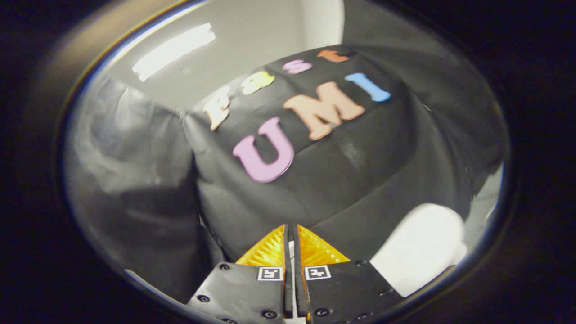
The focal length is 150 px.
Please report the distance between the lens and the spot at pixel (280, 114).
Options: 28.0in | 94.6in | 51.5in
28.0in

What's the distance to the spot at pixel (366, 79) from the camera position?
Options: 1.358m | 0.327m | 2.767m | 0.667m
0.667m

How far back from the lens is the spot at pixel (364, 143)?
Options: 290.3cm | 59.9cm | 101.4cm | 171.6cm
59.9cm

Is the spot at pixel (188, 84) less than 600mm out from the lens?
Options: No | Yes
No

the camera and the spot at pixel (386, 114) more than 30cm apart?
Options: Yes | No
Yes

